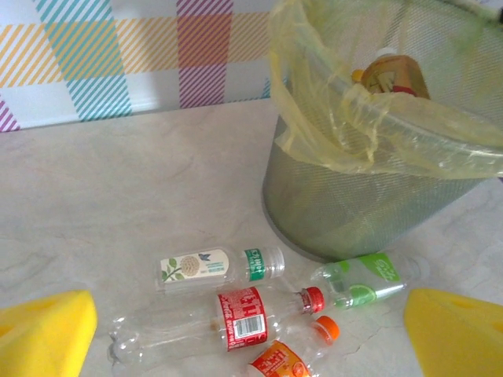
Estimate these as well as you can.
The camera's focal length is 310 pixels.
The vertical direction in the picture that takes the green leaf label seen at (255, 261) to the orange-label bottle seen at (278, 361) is down.
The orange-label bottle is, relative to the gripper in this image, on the right.
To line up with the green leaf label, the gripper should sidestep right.
